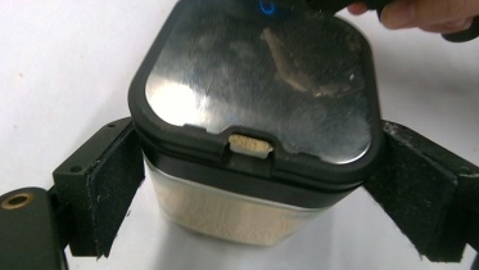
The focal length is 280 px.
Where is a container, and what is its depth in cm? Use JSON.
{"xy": [253, 98], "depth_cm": 8.8}
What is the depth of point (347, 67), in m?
0.098
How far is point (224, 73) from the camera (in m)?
0.092
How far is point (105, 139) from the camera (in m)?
0.081
